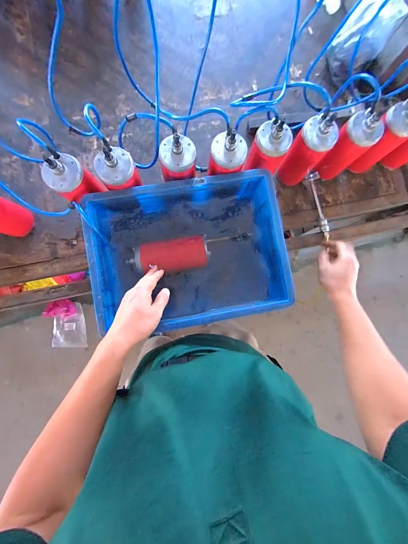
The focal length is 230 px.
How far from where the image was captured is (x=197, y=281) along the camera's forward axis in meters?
0.54

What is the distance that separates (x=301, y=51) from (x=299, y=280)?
3.324ft

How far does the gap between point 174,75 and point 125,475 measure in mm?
864

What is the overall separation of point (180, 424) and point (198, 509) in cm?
8.2

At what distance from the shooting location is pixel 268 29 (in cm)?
67.6

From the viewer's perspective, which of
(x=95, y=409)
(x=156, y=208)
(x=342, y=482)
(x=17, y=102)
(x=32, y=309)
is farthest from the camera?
(x=32, y=309)

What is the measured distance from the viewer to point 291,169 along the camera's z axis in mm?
590

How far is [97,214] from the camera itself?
49.9 cm

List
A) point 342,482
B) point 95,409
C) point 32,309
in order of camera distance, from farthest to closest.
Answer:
point 32,309, point 95,409, point 342,482

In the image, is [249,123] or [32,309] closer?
[249,123]

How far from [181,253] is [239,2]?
756 mm

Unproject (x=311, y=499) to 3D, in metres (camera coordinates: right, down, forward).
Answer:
(0.081, 0.171, 0.175)

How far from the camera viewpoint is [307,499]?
175mm

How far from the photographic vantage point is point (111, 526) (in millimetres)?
177

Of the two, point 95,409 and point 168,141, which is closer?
point 95,409

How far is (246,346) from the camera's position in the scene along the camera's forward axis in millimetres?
541

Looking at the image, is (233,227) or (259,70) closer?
(233,227)

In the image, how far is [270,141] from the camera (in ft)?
1.57

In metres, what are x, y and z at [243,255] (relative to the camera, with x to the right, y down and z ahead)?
(0.096, -0.041, 0.564)

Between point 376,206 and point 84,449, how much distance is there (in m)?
0.87

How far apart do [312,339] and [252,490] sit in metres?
1.28

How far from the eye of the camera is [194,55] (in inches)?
25.83

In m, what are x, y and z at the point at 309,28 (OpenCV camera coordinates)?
(0.308, -0.716, 0.684)
